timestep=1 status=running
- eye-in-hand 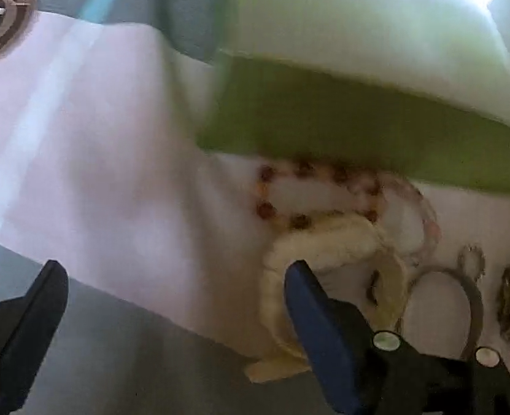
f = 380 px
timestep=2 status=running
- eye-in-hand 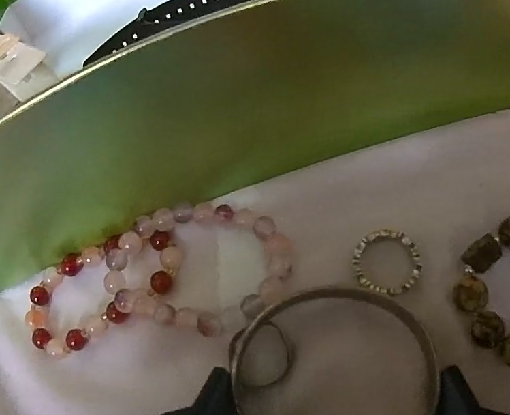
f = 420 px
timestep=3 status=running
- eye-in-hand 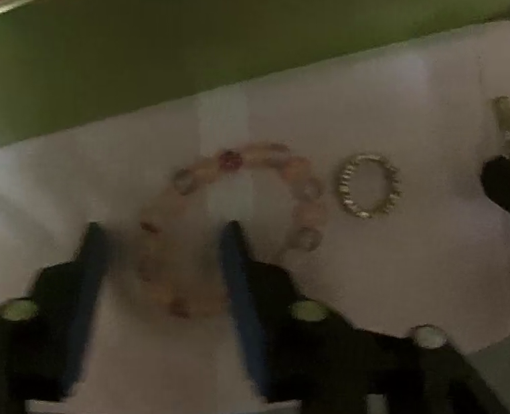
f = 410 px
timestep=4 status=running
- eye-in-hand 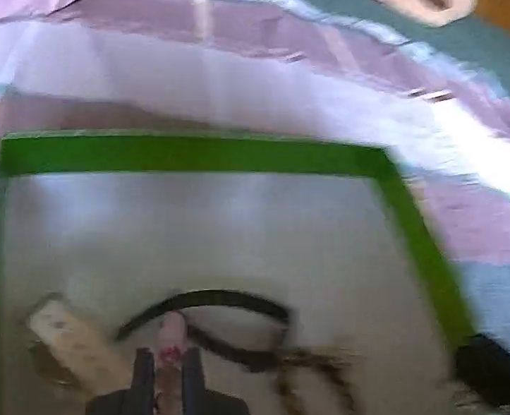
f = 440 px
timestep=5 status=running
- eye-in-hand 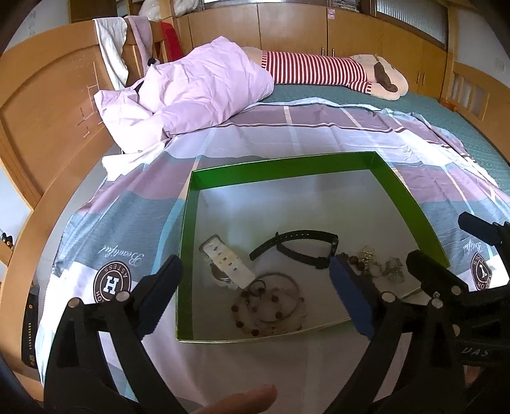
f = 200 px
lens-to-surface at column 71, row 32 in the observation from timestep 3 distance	6.7 cm
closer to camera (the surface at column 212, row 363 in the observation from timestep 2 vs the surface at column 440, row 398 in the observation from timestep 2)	the surface at column 440, row 398 in the observation from timestep 2
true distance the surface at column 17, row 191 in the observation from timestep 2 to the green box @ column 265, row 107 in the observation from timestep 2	8.0 cm
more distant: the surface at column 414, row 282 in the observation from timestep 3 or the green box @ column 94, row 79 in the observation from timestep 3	the surface at column 414, row 282 in the observation from timestep 3
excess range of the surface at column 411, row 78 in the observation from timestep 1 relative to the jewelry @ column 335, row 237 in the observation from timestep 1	7.9 cm
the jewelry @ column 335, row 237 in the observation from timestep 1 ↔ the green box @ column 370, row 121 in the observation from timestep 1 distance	4.6 cm
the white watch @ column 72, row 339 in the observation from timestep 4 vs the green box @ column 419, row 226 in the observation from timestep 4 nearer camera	the white watch
